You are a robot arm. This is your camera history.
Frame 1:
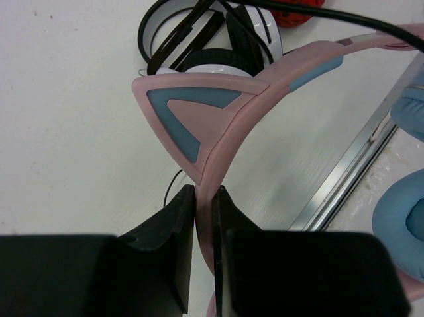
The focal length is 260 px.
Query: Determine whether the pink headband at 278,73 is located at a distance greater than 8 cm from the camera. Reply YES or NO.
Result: YES
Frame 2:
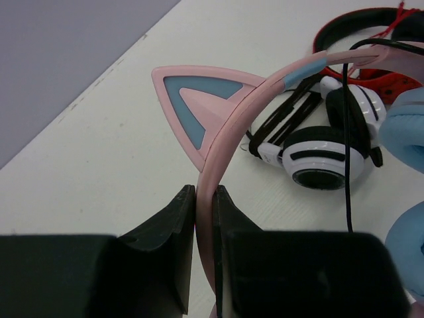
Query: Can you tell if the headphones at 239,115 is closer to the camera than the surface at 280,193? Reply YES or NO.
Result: YES
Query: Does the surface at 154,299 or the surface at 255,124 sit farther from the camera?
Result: the surface at 255,124
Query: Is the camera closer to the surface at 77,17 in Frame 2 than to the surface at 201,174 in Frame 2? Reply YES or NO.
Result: NO
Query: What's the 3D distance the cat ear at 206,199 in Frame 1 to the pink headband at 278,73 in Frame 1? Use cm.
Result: approximately 6.3 cm
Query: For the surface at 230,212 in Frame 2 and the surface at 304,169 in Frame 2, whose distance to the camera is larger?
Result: the surface at 304,169 in Frame 2
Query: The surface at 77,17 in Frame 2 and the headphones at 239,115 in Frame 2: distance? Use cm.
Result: approximately 53.3 cm
